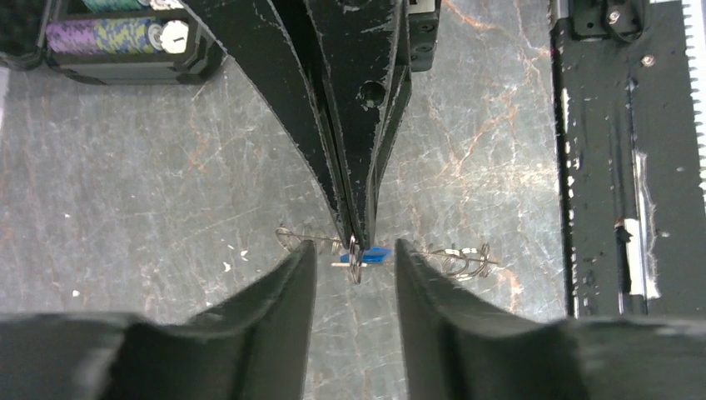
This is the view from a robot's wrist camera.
**The poker chip case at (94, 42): still ahead of the fingertips after they advance 0.71 m in the direction they face?**
no

**Lateral offset, tool tip to the poker chip case?**
The side offset from the fingertips to the poker chip case works out to 0.290 m left.

